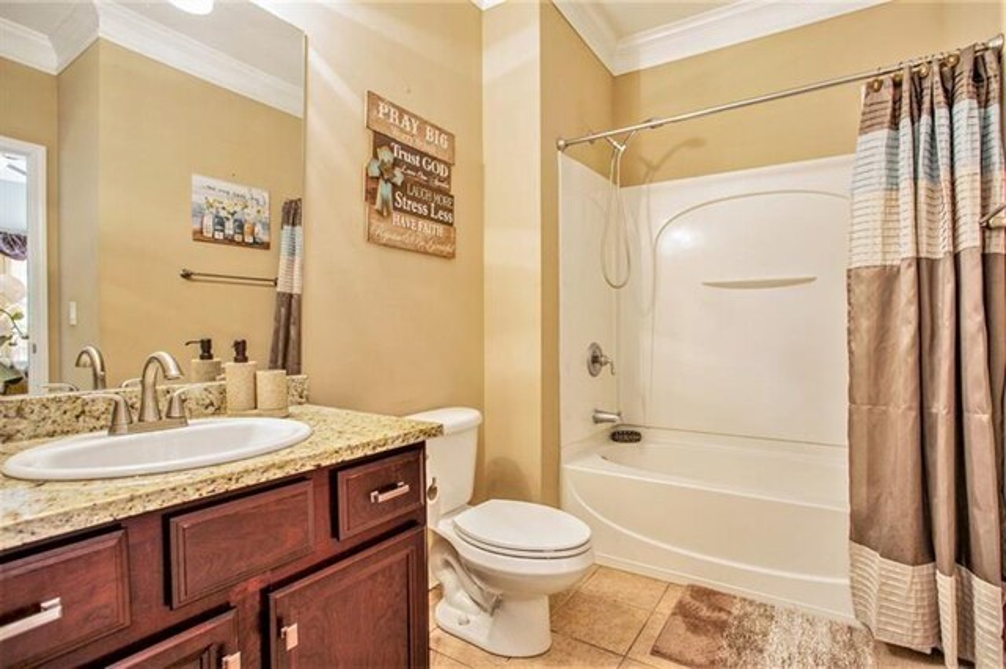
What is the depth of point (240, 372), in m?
1.366
